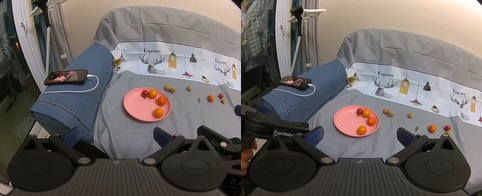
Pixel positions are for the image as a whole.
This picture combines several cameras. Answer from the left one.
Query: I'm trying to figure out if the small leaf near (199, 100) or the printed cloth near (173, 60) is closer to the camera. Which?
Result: The small leaf is in front.
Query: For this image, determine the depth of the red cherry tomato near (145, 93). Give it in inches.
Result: Maybe 19.4 in.
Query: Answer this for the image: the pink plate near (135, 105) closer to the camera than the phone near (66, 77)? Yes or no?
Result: No.
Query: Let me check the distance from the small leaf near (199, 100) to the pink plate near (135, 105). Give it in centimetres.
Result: approx 33.6 cm
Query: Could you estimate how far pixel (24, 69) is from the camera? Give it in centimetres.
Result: The camera is 130.1 cm from pixel (24, 69).
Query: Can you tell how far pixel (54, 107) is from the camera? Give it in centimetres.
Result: Looks like 27.3 cm.
